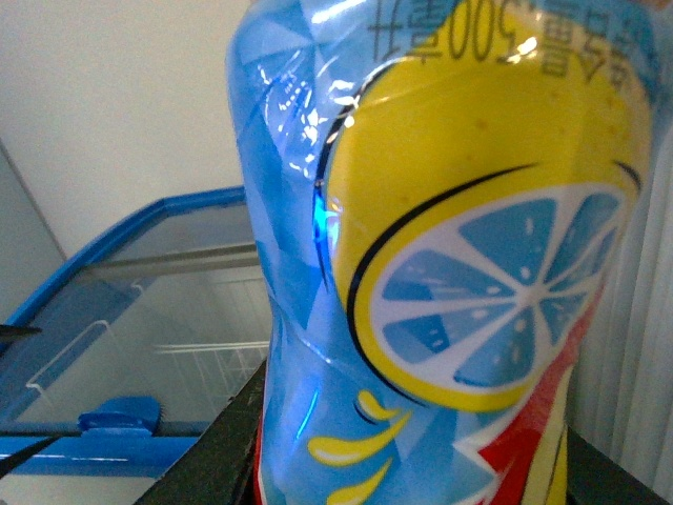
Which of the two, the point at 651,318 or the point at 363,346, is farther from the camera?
the point at 651,318

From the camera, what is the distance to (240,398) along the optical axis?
0.08 meters

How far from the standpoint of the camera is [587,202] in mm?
62

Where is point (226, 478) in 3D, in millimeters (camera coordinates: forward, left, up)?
(63, 17, -33)

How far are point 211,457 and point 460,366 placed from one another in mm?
42

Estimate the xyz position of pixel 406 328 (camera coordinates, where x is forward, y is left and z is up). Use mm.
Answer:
(61, -10, -10)

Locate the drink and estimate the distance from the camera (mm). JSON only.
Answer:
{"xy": [452, 264], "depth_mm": 59}

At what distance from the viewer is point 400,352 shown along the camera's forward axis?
0.06 m

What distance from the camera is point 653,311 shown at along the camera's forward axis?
553 millimetres

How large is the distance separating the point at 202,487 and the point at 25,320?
67.2 centimetres

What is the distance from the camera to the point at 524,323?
62mm

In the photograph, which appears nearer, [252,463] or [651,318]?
[252,463]

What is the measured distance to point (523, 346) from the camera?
2.45 inches

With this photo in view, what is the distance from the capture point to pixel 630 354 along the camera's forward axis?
0.62 meters

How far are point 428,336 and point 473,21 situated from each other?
0.140 ft

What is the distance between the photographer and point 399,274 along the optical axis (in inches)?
2.33

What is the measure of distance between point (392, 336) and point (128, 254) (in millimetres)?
764
